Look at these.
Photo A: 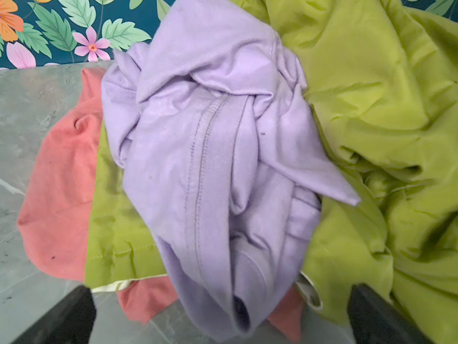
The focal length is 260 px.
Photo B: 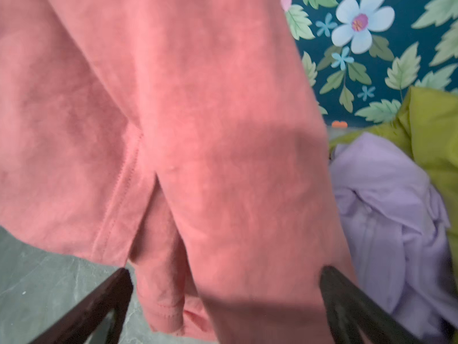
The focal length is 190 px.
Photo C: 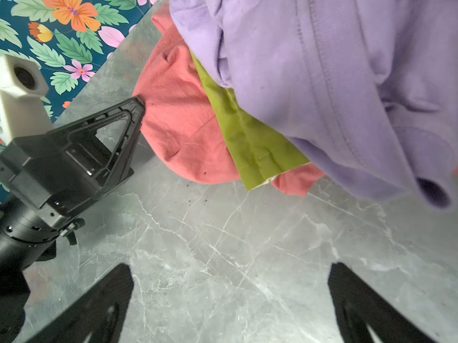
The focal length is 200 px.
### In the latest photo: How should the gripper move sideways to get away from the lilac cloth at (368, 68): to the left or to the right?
left

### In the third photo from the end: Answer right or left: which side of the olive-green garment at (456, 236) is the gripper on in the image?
left

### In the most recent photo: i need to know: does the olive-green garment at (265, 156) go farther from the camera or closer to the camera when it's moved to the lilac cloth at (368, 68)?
closer

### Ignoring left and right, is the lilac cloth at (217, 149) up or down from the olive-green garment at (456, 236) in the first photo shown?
up

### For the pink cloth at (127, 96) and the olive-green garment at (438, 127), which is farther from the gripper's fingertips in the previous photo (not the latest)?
olive-green garment

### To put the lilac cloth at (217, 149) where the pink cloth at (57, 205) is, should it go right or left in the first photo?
left

